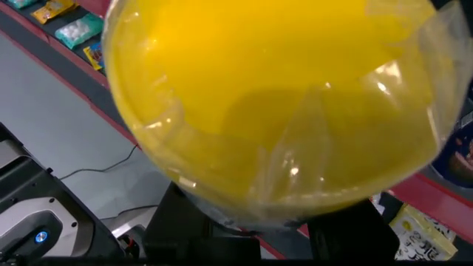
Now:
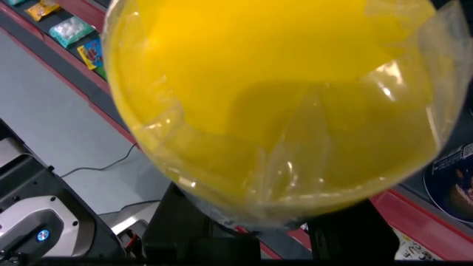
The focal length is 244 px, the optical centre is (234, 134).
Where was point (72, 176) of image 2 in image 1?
[72, 178]
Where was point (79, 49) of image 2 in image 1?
[85, 50]
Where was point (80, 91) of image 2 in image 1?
[81, 93]
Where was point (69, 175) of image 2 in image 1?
[69, 177]
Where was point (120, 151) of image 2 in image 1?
[122, 152]
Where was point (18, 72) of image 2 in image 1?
[18, 74]
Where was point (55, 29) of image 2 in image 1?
[61, 32]
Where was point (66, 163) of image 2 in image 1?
[64, 166]
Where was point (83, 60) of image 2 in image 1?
[89, 60]
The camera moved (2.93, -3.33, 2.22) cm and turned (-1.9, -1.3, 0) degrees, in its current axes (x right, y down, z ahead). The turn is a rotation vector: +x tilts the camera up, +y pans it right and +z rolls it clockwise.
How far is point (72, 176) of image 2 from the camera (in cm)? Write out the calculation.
Match in image 1: (72, 178)
Lens distortion: small
With the camera's turn undone = (72, 178) rotated by (1.9, 1.3, 0) degrees = (81, 169)
Disparity in x = 81 − 72 = 9 px, too small to triangulate
Estimated depth ≈ 124.5 cm
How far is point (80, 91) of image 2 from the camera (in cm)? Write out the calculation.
Match in image 1: (81, 93)
Lens distortion: small
With the camera's turn undone = (81, 93) rotated by (1.9, 1.3, 0) degrees = (88, 85)
Disparity in x = 88 − 80 = 8 px, too small to triangulate
Estimated depth ≈ 136.4 cm
